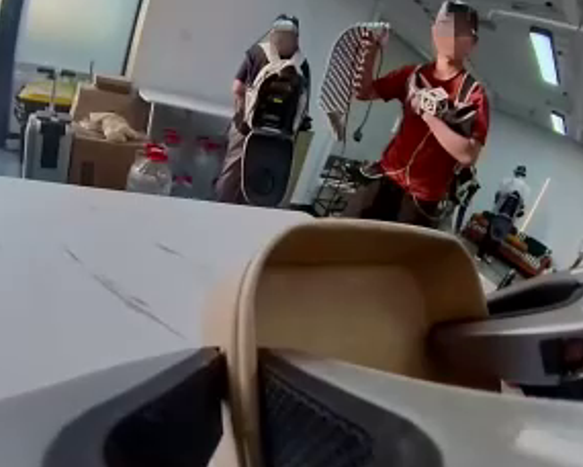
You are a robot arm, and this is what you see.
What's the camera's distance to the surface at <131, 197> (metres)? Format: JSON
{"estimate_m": 0.46}

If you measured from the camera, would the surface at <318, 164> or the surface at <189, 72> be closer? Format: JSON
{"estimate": "surface at <189, 72>"}

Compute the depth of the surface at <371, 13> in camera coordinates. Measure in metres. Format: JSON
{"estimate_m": 2.73}

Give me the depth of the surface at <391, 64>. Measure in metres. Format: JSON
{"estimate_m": 3.45}

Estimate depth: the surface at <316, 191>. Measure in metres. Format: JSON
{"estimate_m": 3.65}

